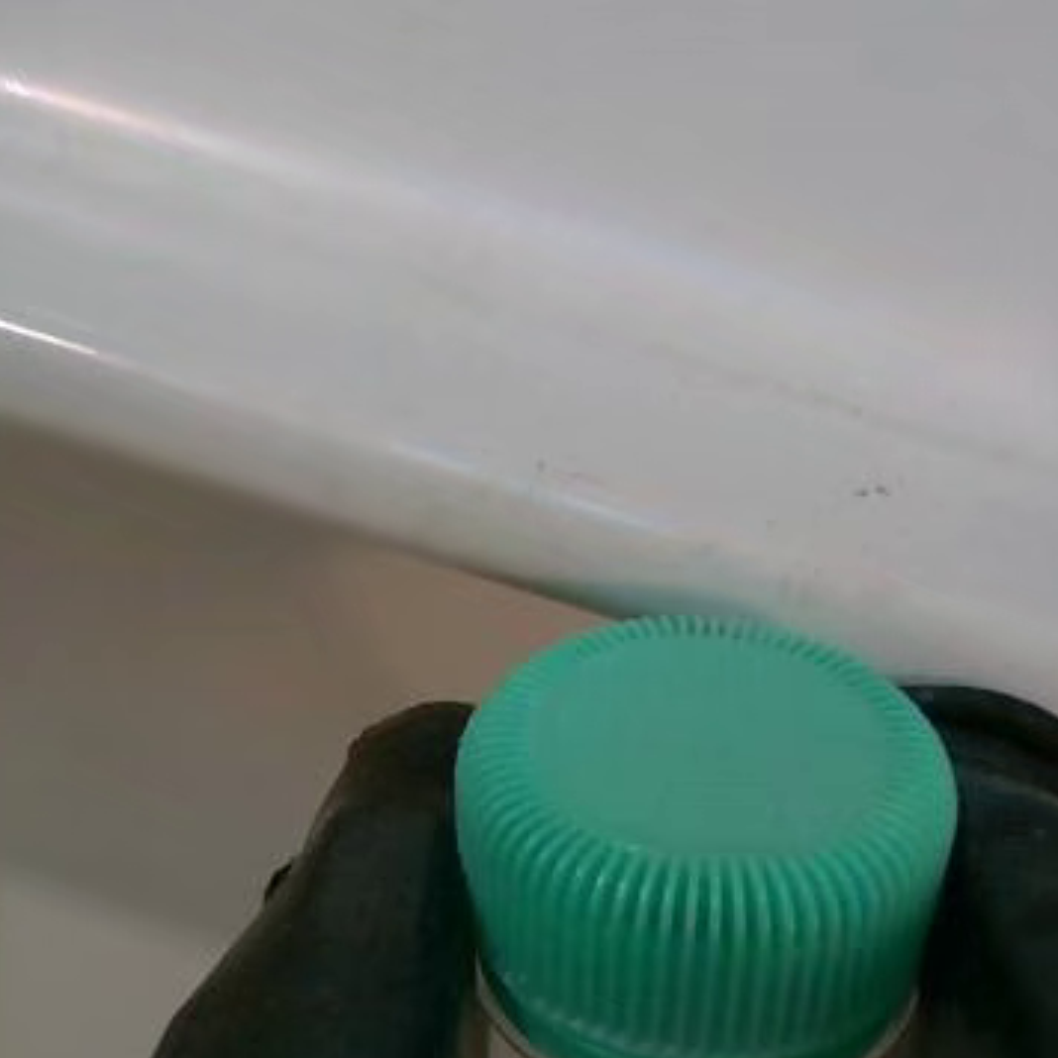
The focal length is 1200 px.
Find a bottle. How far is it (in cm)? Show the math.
Position in the image: (705, 806)
Endpoints: (495, 1020), (899, 1023)
Apparent span = sqrt((899 - 495)**2 + (1023 - 1020)**2) = 404 px
Actual span ~ 2.5 cm
Depth = focal length * actual span / apparent span = 1200 * 2.5 / 404 = 7.4 cm
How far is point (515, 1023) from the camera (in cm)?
7.4
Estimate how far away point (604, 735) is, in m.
0.075
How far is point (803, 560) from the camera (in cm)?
8.9
